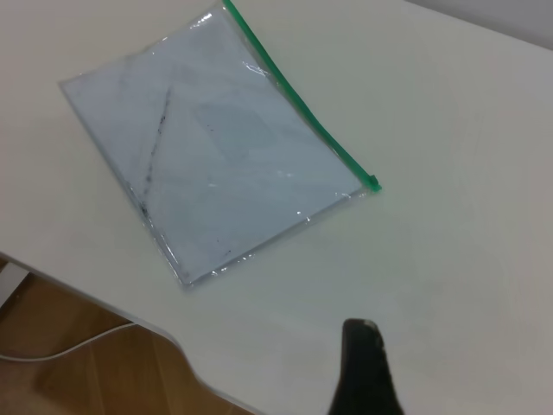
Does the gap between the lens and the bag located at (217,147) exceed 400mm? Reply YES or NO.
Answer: YES
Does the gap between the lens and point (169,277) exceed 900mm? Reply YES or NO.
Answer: NO
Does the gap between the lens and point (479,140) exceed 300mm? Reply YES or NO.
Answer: YES
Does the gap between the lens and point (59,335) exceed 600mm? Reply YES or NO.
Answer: YES
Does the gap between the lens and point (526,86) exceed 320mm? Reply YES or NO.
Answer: YES
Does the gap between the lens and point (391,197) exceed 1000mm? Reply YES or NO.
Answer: NO
